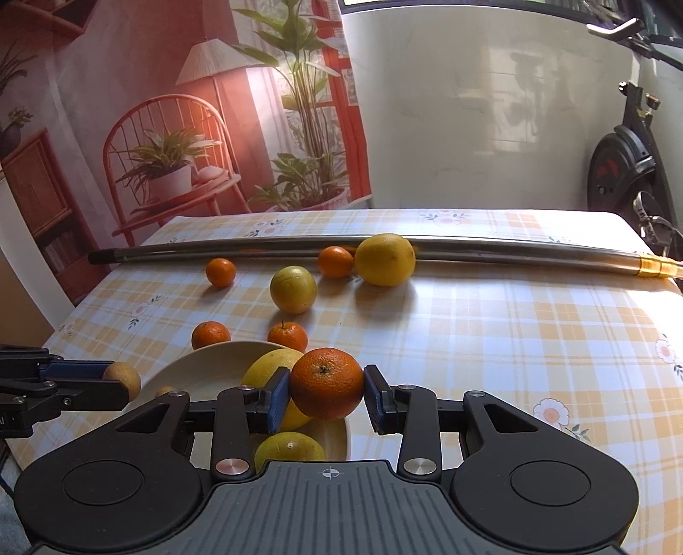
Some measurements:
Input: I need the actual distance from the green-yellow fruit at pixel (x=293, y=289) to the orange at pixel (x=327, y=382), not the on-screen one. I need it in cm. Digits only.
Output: 18.0
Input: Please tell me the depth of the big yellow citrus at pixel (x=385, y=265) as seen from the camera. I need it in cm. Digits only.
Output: 30.1
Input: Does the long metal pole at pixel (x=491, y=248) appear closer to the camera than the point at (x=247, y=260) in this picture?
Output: Yes.
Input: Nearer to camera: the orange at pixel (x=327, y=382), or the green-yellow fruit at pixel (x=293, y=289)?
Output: orange
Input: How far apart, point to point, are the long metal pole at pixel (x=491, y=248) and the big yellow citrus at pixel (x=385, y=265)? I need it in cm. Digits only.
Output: 12.5
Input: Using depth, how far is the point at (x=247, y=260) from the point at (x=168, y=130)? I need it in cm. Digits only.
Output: 68.5
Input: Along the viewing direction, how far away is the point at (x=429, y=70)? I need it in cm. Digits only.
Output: 99.3
